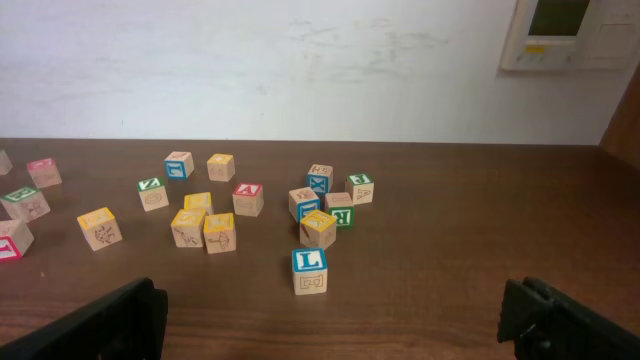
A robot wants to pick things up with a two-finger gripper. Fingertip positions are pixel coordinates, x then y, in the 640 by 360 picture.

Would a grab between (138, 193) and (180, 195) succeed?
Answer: Yes

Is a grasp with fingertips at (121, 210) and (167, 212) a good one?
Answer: No

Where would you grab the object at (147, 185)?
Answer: [[133, 205], [173, 193]]

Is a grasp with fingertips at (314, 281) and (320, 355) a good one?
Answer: No

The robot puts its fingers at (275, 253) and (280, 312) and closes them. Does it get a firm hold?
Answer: No

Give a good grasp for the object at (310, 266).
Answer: [[281, 280], [335, 275]]

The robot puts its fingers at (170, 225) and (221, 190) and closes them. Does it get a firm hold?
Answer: No

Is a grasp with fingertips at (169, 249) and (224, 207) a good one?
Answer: Yes

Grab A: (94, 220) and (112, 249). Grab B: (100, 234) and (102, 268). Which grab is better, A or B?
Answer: A

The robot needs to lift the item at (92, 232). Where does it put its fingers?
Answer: [[75, 244], [127, 224]]

